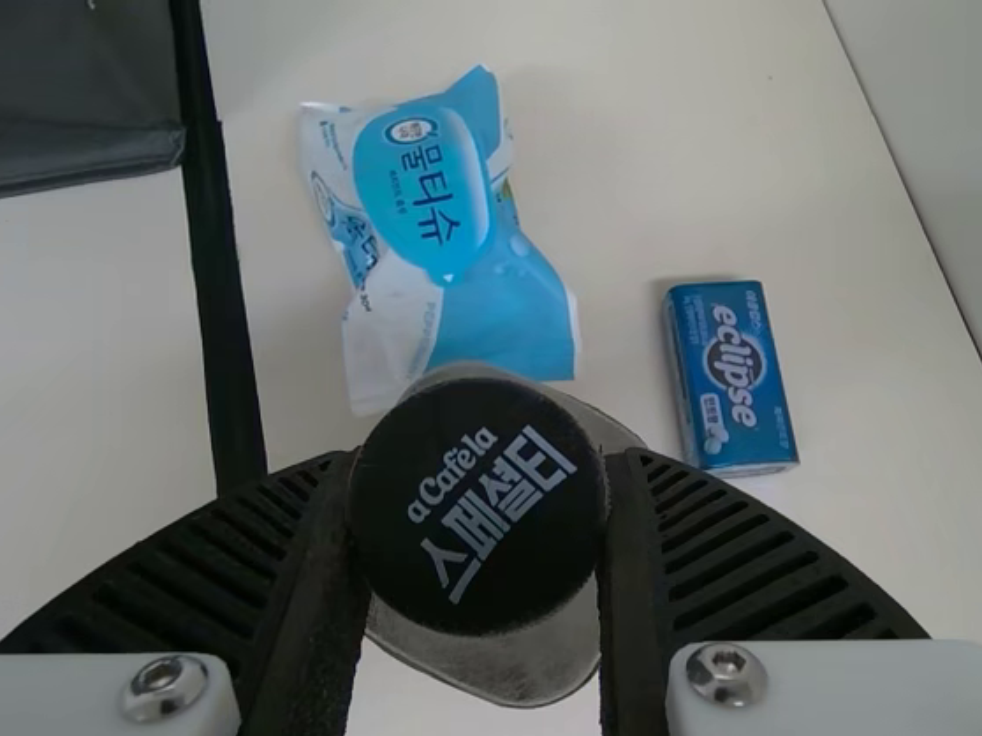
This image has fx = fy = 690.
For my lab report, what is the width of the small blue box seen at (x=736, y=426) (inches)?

1.6 in

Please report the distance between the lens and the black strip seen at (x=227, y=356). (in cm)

28.1 cm

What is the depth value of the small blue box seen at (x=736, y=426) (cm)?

26.3 cm

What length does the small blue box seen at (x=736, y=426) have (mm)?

79 mm

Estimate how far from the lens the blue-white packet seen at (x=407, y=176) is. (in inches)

9.2 in

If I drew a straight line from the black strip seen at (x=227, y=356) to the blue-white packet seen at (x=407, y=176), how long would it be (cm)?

11.1 cm

